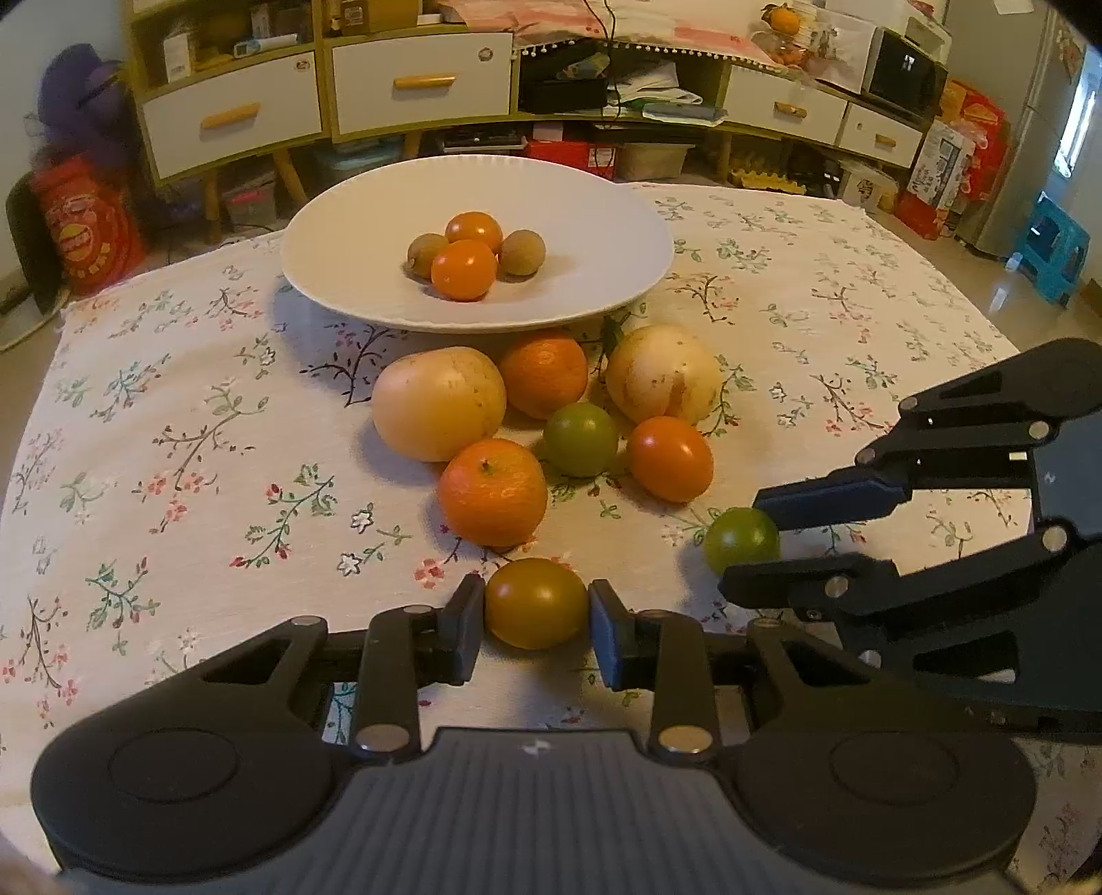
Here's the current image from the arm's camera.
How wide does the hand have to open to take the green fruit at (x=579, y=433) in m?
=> 0.028 metres
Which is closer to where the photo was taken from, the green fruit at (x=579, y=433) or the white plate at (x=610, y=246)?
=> The green fruit
